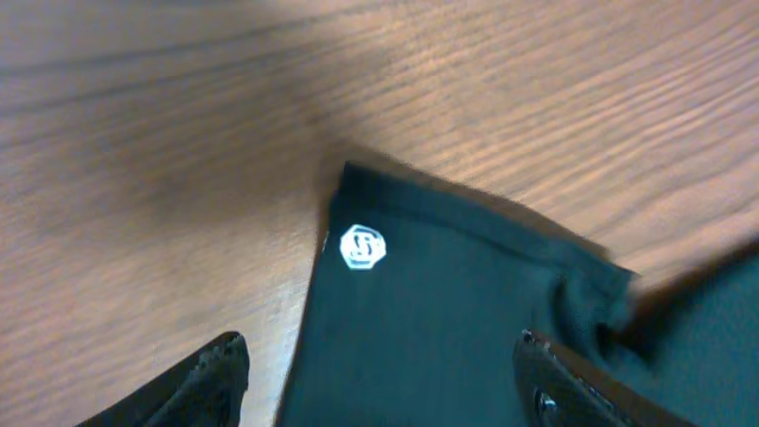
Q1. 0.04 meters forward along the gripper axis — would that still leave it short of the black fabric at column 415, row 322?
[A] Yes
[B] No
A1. [A]

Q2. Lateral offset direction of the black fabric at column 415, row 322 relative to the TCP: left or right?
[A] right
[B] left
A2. [A]

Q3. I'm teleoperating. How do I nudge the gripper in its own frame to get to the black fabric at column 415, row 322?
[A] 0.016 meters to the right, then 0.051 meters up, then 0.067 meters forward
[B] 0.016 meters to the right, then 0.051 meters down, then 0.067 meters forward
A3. [B]

